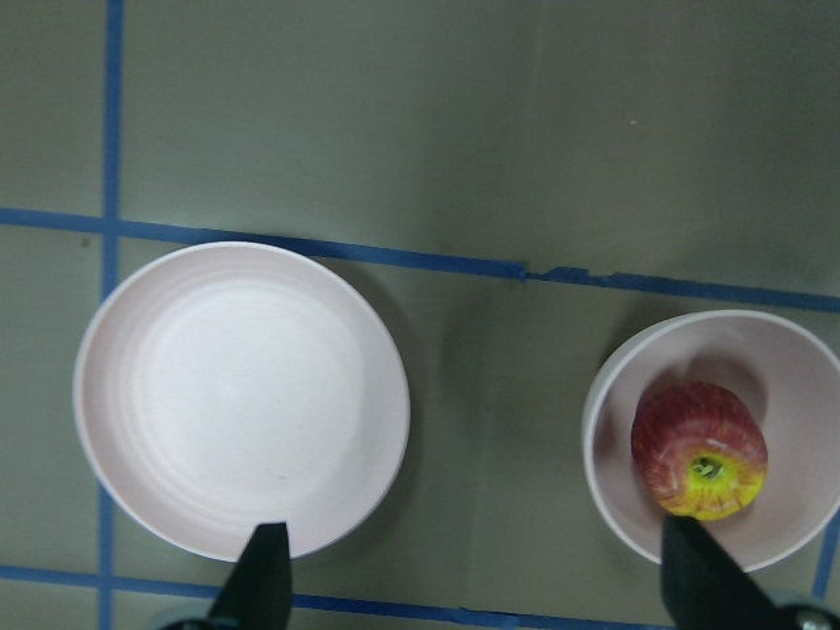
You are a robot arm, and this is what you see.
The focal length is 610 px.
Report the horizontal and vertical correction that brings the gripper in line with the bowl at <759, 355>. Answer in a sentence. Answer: Shift it 198 mm to the right and 10 mm up.
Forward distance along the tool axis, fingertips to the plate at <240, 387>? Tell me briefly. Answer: 227 mm in the pointing direction.
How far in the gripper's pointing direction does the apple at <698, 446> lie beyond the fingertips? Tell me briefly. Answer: 181 mm more.
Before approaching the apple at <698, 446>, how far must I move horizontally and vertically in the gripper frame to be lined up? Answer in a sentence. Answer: To line the gripper up with the apple at <698, 446> in its own frame, it should move 144 mm to the right and 36 mm down.
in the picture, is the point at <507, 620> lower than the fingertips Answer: Yes.
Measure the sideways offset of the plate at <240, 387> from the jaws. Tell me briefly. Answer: Maybe 129 mm to the left.
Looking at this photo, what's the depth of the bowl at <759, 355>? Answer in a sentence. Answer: The depth is 380 mm.
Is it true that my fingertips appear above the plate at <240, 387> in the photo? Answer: No.
